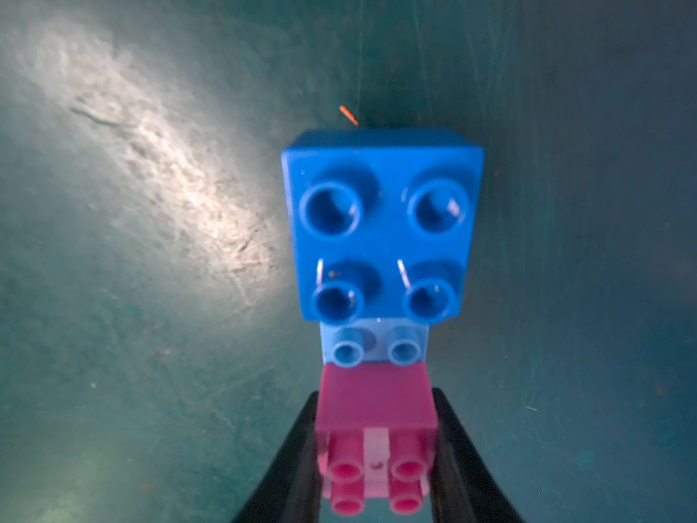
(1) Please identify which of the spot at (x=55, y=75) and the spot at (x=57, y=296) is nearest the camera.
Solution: The spot at (x=55, y=75)
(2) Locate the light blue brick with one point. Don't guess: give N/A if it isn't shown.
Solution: (x=375, y=346)
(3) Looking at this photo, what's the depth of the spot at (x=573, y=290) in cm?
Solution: 10.7 cm
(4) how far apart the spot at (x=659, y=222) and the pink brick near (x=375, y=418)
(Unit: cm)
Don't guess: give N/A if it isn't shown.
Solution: 11.6 cm
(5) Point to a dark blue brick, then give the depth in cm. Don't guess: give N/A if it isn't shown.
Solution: (x=381, y=217), 6.1 cm
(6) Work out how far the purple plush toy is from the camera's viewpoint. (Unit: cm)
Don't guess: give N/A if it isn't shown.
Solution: N/A
